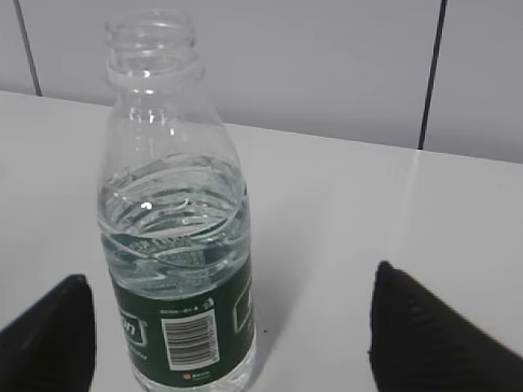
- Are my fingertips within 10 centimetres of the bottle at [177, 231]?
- Yes
